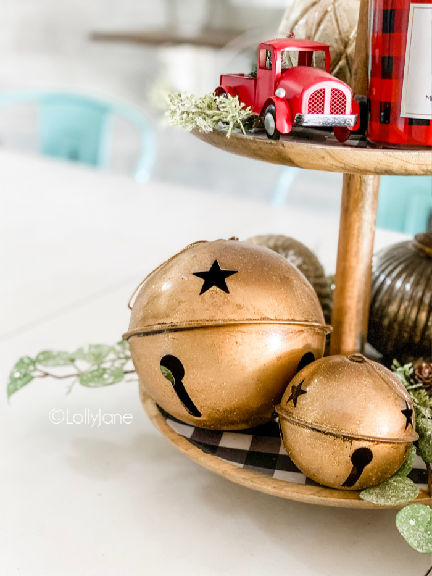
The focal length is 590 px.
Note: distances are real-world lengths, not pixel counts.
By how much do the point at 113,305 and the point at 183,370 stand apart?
15.4 inches

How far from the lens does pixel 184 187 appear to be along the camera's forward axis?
1.26 meters

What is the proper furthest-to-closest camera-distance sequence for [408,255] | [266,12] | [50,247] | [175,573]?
[266,12], [50,247], [408,255], [175,573]

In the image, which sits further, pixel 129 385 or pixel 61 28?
pixel 61 28

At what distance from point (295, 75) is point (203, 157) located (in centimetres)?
254

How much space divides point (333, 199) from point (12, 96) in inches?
62.2

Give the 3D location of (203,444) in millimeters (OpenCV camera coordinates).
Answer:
(-10, 123, 461)

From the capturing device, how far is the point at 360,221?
19.5 inches

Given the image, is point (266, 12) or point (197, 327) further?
point (266, 12)

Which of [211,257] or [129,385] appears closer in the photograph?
[211,257]

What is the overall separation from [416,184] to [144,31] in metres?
2.11

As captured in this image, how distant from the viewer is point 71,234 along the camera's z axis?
1028 millimetres

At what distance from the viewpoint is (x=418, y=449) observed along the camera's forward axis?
0.43 metres

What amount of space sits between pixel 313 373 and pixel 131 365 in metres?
0.31

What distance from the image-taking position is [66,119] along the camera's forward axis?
5.09ft

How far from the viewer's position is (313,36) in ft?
1.65

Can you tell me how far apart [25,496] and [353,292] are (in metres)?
0.32

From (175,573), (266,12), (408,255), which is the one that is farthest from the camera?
(266,12)

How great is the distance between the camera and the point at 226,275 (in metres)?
0.44

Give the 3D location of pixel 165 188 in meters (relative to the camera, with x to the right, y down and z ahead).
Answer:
(-0.11, -0.21, 1.25)

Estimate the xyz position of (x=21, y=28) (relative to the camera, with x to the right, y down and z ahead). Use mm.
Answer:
(-994, -1327, 3002)

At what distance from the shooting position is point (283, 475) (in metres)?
0.43

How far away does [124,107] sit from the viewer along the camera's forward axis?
1.51 metres
